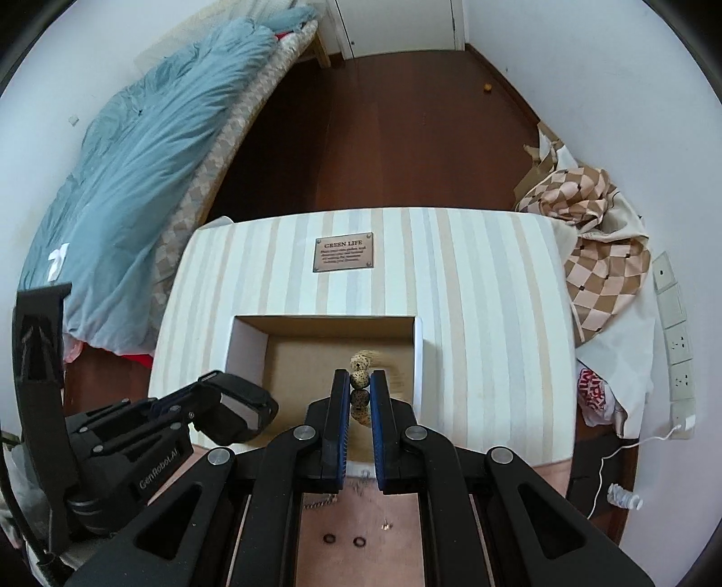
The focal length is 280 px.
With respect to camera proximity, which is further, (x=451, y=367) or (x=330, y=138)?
(x=330, y=138)

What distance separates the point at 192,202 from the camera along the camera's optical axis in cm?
48.9

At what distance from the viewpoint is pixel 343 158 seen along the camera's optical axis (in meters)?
1.03

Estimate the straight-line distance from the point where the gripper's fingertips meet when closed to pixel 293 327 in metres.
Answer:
0.16

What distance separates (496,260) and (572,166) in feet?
2.13

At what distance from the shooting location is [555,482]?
19.3 cm

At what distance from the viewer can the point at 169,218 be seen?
1.441 ft

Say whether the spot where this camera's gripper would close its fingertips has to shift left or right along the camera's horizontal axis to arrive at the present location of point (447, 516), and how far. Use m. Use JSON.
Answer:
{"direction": "right", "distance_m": 0.018}

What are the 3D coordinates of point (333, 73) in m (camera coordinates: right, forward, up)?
(-0.176, 1.416, 1.611)

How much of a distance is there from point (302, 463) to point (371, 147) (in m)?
1.19

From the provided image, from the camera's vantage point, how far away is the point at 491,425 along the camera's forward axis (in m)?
0.23

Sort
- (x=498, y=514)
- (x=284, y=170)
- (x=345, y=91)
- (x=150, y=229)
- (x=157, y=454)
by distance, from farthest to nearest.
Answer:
(x=345, y=91) → (x=284, y=170) → (x=150, y=229) → (x=157, y=454) → (x=498, y=514)

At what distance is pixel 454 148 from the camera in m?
0.94

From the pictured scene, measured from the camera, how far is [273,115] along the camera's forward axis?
1.32 metres

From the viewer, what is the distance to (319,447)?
3.00 inches

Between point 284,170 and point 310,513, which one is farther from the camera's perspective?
point 284,170

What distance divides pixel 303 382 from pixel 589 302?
1.996 feet

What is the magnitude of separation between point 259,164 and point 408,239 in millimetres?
1155

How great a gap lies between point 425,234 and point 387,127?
3.393 ft

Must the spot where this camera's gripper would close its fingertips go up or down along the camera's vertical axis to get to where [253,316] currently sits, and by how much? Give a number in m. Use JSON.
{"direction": "up", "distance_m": 0.028}

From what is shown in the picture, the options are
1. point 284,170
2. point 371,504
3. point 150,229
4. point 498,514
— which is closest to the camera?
point 498,514

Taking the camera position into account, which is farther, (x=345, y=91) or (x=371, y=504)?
(x=345, y=91)

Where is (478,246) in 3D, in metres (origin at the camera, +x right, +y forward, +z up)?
(0.139, 0.301, 0.071)

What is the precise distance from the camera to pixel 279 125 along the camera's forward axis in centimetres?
125.5

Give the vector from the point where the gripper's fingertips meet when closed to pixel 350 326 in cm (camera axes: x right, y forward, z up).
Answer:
(-0.9, 12.6, 1.9)

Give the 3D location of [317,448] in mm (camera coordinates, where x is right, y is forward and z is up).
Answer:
(-13, 76, -42)

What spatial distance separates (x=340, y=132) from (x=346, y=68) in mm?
923
